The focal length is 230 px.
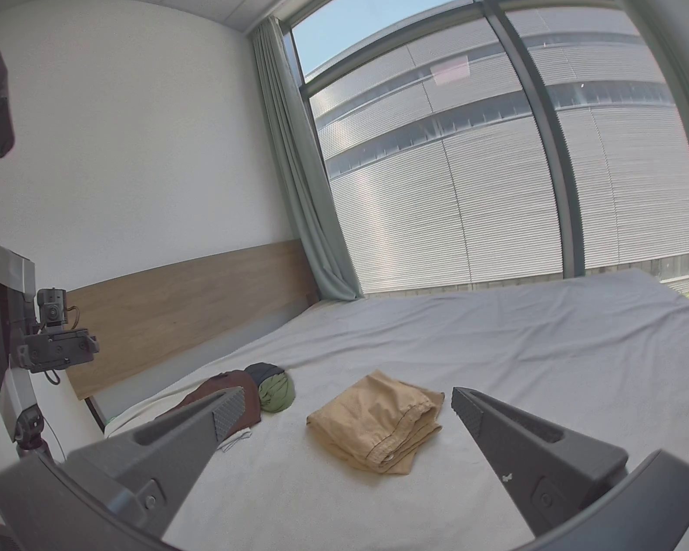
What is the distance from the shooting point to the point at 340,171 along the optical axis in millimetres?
1465

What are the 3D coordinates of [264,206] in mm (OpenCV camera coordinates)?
(-527, -456, 1414)

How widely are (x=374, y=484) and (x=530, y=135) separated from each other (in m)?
1.580

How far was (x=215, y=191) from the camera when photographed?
3.735 ft

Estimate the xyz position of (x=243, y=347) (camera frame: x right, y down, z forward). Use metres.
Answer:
(-0.489, 0.349, 1.008)

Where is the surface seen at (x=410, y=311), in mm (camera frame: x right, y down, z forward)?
(314, 170, 1039)

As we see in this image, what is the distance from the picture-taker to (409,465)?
302mm

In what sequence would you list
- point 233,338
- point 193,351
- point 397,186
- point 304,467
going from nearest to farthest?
point 304,467, point 193,351, point 233,338, point 397,186

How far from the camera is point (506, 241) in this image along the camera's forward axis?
1081mm

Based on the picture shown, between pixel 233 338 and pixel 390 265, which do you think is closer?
pixel 233 338

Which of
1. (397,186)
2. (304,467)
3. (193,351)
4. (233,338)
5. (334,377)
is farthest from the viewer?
(397,186)

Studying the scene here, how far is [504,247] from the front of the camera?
3.588ft

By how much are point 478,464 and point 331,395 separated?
397mm

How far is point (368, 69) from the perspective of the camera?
1.219 meters

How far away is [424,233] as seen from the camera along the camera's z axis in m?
1.288

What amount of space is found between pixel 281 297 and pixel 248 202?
634 millimetres

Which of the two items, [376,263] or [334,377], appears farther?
[376,263]

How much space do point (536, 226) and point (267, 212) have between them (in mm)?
1622

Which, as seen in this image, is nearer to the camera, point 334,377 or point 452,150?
point 334,377

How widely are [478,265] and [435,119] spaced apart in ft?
2.921

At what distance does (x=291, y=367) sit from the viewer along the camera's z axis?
0.752 meters

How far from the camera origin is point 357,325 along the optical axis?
1020 millimetres

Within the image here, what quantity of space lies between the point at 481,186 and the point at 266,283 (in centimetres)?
135.7
